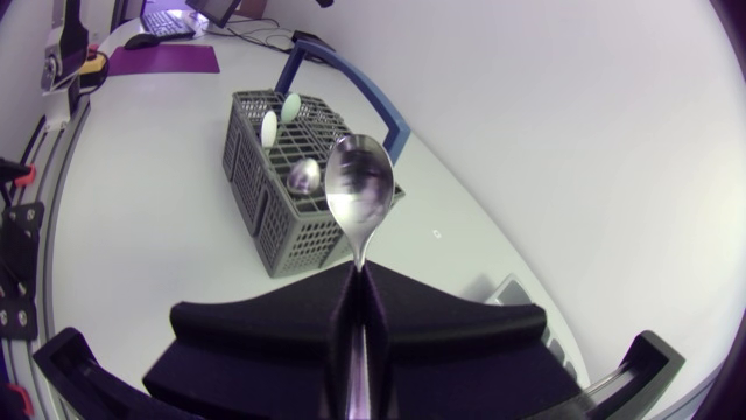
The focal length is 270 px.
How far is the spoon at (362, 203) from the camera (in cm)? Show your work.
Real size ≈ 2.6 cm
Edges: (328, 203), (391, 203)
Apparent size = 391 - 328 = 63 px
Depth = focal length * real size / apparent size = 270 * 2.6 / 63 = 11.1 cm
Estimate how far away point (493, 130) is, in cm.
63.9
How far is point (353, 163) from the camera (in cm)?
10.8
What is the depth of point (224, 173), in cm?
35.9
